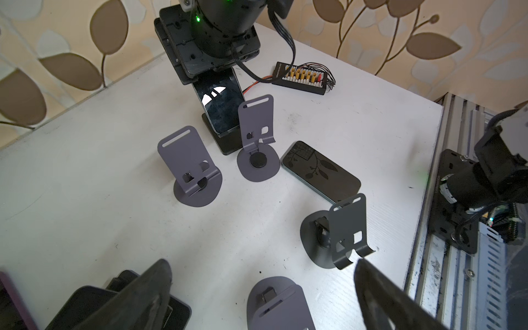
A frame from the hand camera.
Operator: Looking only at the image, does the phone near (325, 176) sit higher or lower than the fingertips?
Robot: higher
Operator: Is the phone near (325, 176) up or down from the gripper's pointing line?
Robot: down
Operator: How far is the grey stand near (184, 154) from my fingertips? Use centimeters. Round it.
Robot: 21 cm
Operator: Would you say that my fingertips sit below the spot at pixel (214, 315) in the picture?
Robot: no
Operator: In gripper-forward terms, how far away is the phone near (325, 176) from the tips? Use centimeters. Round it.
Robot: 24 cm
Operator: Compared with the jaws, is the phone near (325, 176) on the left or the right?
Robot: right
